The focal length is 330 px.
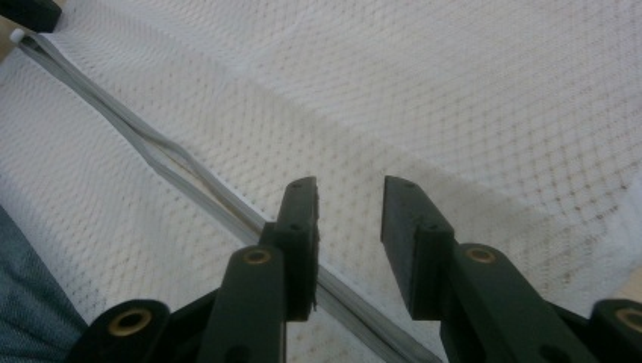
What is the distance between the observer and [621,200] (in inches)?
5.38

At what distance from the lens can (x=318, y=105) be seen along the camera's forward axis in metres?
0.192

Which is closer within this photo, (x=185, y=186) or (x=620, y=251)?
(x=620, y=251)

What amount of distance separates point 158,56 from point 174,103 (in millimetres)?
45

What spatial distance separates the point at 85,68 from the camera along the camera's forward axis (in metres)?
0.247

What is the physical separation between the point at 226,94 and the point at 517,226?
175 mm

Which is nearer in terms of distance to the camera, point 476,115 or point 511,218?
point 511,218

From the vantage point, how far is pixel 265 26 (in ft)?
0.717

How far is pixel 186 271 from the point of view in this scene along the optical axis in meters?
0.173

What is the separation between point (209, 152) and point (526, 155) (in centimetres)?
17.3

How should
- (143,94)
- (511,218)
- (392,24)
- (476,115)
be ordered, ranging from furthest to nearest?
(143,94), (392,24), (476,115), (511,218)

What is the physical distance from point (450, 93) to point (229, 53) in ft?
0.469

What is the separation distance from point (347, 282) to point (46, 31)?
1.025 ft

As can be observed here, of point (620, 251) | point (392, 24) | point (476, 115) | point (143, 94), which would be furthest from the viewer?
point (143, 94)

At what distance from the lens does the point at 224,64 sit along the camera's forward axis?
0.215 meters

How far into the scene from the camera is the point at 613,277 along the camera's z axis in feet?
0.368

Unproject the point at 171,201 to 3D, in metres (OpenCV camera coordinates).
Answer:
(-0.086, 0.012, 0.191)

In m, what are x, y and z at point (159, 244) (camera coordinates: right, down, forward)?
(-0.091, 0.036, 0.185)

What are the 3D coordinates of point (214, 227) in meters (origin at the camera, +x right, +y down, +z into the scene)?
(-0.058, 0.025, 0.179)

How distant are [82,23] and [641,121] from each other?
0.378 m

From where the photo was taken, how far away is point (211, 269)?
0.169m

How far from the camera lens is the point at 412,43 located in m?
0.190
